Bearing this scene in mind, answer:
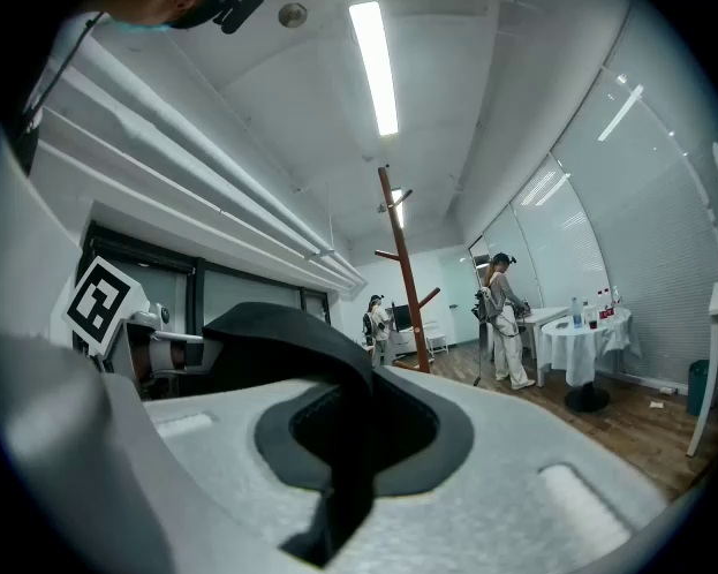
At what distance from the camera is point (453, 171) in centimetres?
278.0

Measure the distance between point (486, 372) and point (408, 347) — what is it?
215.9cm

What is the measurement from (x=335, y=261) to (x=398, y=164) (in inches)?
78.79

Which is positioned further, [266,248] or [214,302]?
[266,248]

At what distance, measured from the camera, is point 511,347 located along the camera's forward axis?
152.5 centimetres

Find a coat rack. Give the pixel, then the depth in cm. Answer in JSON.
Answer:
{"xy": [408, 279], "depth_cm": 58.0}

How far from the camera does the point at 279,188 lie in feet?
6.992

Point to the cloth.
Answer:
[281,333]

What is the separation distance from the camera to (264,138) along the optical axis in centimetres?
166.7

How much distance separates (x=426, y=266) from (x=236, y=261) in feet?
13.664

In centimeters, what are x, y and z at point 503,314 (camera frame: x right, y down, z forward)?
(161.3, 31.2, 160.4)

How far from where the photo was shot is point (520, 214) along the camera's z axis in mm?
1948

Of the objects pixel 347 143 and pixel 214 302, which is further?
pixel 347 143

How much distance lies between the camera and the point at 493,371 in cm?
208.1

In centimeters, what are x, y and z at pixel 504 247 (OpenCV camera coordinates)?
(264.1, -71.8, 256.2)

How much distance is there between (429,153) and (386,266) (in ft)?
9.518

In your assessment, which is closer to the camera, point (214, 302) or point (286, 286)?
point (214, 302)

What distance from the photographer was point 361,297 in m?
4.753

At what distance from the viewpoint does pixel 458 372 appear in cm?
251.6
